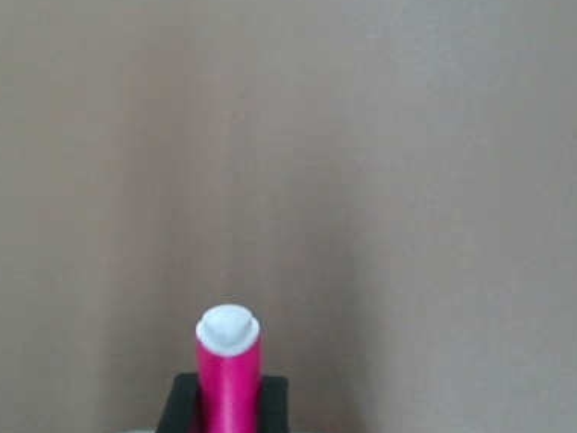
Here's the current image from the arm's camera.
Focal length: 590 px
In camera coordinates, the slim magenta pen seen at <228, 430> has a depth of 14.2 cm.
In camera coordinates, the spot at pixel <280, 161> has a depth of 32.8 cm.
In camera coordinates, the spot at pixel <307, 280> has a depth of 30.3 cm.
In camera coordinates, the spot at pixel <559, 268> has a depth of 28.8 cm.
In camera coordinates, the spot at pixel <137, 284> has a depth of 31.5 cm.
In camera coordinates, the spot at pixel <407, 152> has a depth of 31.9 cm.
